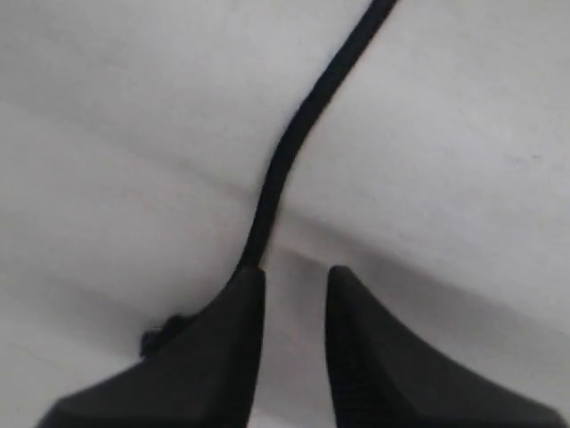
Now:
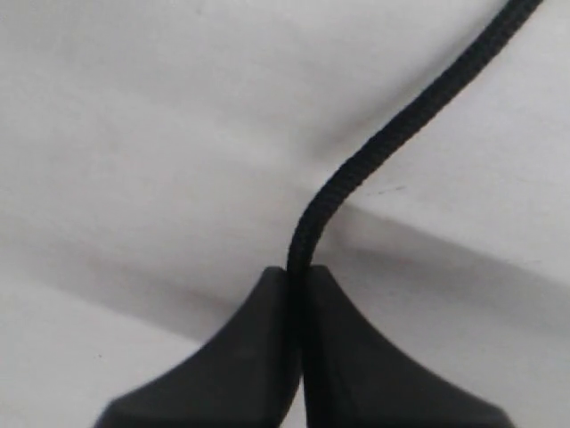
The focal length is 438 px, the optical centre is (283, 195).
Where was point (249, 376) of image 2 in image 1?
on the gripper
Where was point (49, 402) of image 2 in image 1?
hidden
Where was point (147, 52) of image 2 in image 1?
[306, 21]
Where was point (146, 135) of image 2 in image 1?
[291, 99]
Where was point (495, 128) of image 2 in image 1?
out of view
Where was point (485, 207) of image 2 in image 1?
out of view
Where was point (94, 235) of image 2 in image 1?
[220, 194]
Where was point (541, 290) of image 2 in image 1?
out of view
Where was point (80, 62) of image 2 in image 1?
[240, 26]
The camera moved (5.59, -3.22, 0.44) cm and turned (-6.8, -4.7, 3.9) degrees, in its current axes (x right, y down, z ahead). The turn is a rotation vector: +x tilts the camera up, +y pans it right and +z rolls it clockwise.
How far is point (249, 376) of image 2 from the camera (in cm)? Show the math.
In image 1: it moves with the camera, so can't triangulate
Depth ≈ 6.4 cm
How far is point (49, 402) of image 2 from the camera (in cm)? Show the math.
In image 1: hidden, so can't triangulate
Depth ≈ 18.1 cm
